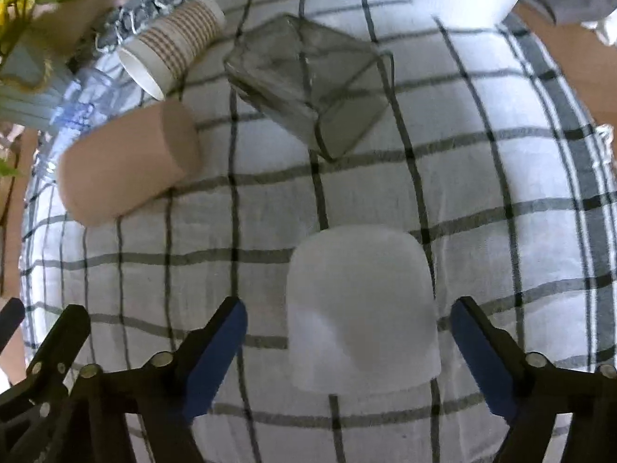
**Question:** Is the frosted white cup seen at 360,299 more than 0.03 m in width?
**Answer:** Yep.

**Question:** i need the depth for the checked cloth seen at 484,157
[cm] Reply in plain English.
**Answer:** From where the picture was taken, the checked cloth seen at 484,157 is about 17.0 cm away.

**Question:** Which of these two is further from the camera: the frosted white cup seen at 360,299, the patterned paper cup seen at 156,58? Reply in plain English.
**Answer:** Comparing the patterned paper cup seen at 156,58 and the frosted white cup seen at 360,299, the more distant object is the patterned paper cup.

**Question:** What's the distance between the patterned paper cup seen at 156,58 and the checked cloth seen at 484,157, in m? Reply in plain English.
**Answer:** The patterned paper cup seen at 156,58 and the checked cloth seen at 484,157 are 0.259 m apart.

